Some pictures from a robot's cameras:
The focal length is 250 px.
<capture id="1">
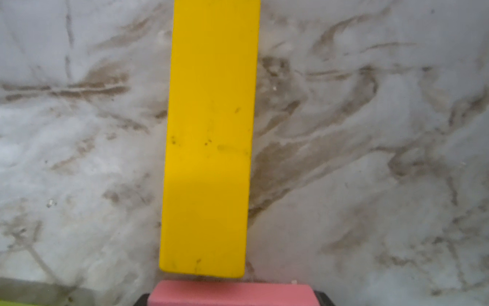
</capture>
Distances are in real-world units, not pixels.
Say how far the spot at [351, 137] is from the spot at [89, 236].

about 112mm

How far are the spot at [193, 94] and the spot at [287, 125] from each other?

about 38mm

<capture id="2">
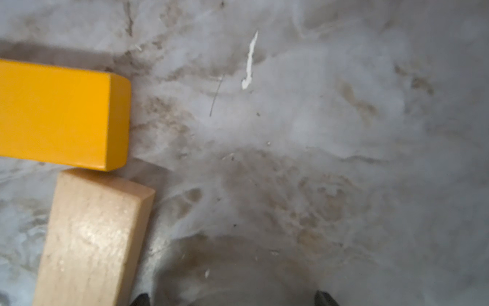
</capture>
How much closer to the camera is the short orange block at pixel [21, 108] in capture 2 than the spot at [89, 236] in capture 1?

21mm

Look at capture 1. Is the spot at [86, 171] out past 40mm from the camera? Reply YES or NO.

YES

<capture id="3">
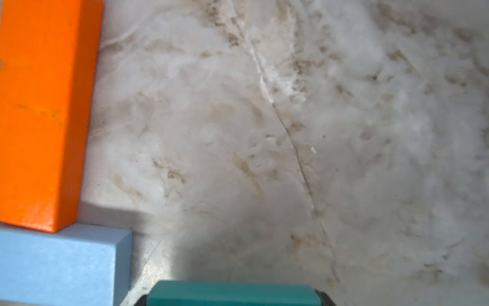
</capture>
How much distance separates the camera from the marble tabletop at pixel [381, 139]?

about 107mm

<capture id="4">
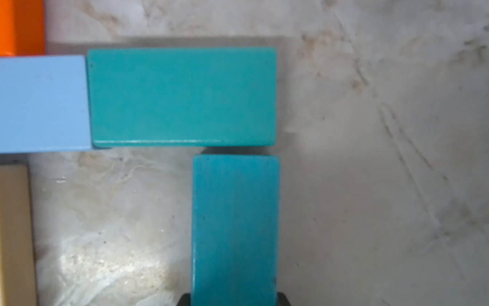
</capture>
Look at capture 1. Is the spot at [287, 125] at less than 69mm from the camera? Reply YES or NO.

NO

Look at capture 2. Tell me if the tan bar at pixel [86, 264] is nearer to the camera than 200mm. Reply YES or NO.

YES

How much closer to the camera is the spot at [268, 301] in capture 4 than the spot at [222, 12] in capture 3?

26mm

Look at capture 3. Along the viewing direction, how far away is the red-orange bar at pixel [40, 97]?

about 89mm

